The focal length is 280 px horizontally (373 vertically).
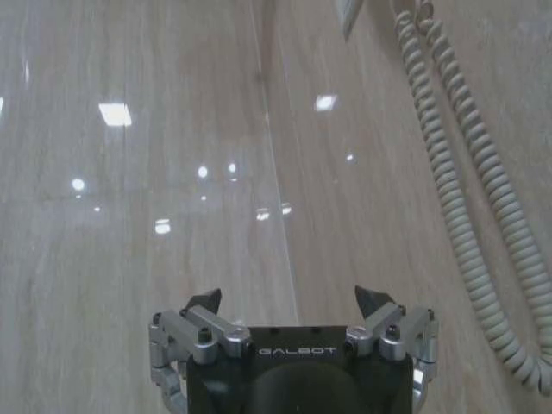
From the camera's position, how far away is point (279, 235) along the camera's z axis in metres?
0.878

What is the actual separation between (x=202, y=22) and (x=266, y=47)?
0.246m

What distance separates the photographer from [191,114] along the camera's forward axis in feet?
2.884

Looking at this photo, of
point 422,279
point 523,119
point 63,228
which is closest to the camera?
point 523,119

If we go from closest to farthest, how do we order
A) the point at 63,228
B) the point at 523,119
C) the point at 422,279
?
the point at 523,119 → the point at 422,279 → the point at 63,228

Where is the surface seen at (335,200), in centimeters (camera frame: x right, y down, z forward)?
(11.1, -1.6, 54.6)

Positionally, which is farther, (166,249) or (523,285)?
(166,249)

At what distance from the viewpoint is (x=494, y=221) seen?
0.774 feet

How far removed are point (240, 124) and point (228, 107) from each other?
59 millimetres

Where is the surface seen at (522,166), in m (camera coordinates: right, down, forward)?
(0.189, -0.026, 0.214)

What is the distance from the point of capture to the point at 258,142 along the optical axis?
36.24 inches

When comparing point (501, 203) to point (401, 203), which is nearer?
point (501, 203)

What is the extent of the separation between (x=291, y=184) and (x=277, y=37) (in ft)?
1.048

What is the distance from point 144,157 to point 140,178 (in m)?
0.050

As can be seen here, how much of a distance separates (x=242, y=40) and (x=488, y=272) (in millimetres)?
949

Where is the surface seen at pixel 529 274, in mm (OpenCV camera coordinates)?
(194, 37, 213)

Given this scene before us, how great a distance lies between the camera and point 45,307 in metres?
0.660

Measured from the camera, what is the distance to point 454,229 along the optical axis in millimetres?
253

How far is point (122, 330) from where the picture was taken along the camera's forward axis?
0.682 metres

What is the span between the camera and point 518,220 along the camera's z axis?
21.8 cm

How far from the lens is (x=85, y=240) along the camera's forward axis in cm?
71.4

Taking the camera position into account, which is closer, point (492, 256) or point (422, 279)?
point (492, 256)

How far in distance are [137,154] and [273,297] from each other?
500 mm
